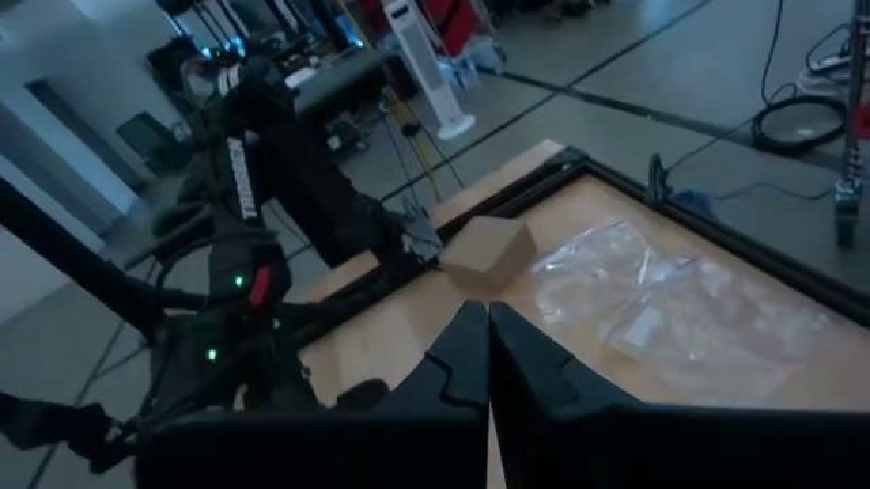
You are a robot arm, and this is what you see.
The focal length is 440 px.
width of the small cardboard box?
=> 138 mm.
